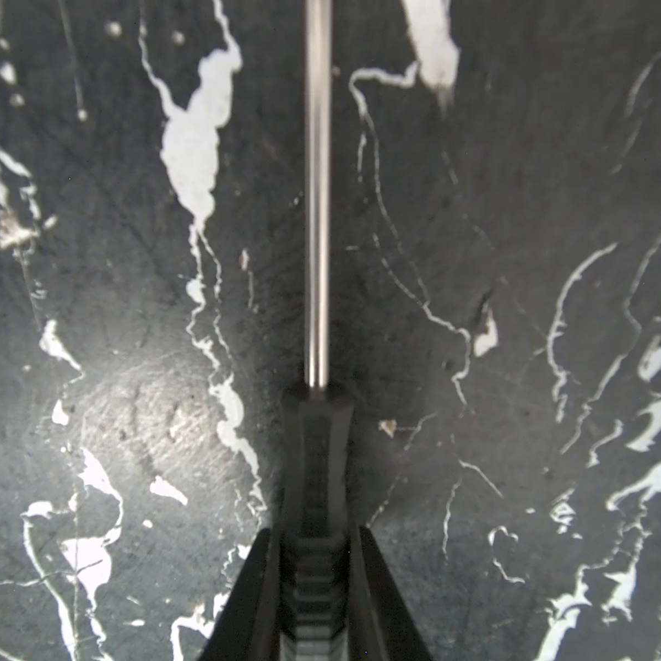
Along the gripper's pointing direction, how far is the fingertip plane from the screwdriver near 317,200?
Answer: Only counting the approach direction, the screwdriver near 317,200 is forward of the fingertip plane by 1.4 centimeters.
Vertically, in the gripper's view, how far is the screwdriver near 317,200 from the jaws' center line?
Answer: Viewed through the wrist-mounted camera, the screwdriver near 317,200 is displaced vertically from the gripper's boresight by 7.7 centimeters up.
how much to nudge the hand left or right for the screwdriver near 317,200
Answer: Laterally, the screwdriver near 317,200 lies away from the gripper tips by 0.1 centimeters to the left.
